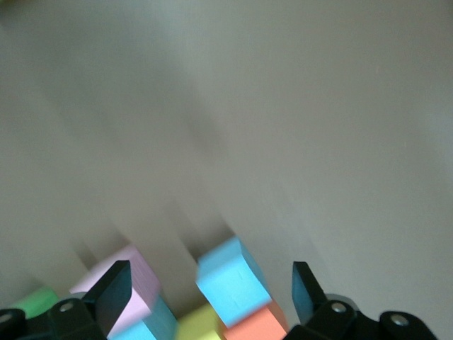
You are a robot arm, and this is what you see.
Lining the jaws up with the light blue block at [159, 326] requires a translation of 0.07 m left and 0.13 m down.
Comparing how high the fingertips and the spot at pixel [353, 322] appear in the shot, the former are higher.
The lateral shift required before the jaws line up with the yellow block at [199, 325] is 0.03 m left.
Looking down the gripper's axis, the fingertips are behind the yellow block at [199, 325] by 0.16 m.
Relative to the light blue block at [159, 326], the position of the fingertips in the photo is higher.
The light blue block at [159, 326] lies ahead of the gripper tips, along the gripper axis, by 0.15 m.
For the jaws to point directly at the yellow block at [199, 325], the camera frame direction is down.
